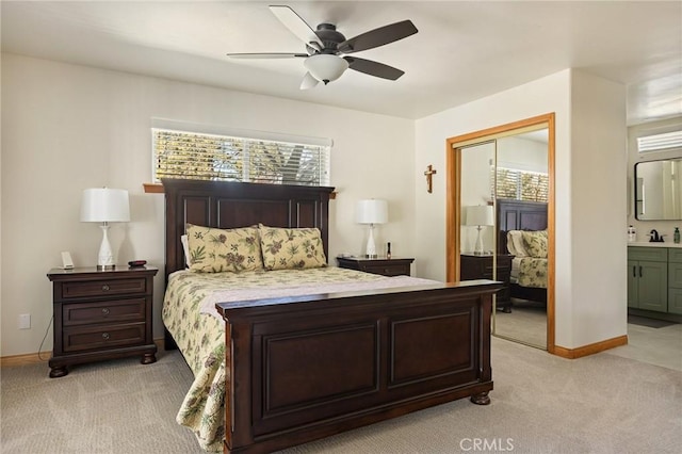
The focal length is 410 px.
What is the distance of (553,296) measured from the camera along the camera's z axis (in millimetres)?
3732

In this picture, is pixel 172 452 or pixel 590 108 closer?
pixel 172 452

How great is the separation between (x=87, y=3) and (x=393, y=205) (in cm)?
369

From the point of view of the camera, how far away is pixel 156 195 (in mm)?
3896

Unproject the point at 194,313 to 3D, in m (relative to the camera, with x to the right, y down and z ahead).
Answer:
(-0.87, 0.52, 2.46)

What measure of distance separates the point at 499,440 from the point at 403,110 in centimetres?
378

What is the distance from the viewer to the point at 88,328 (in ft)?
10.6

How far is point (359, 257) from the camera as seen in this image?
15.6 feet

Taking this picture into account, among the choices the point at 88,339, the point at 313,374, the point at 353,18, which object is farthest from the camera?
the point at 88,339

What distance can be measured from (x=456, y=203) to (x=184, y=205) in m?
3.02

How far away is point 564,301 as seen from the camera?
3.65m

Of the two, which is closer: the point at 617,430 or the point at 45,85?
the point at 617,430

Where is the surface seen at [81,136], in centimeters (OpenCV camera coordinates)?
(-227, -79, 361)

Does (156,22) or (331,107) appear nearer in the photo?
(156,22)

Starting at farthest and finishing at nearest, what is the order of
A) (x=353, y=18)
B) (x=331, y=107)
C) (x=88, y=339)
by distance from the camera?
(x=331, y=107), (x=88, y=339), (x=353, y=18)

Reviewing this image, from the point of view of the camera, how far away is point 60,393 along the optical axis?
9.08 ft

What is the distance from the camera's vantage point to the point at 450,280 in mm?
4871

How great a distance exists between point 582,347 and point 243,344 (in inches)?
125

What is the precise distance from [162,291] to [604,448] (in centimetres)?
354

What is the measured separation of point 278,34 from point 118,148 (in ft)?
6.17

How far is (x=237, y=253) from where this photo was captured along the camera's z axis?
145 inches

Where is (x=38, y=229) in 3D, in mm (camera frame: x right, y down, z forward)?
(-2519, 22, 3443)

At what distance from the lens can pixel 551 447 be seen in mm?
2094
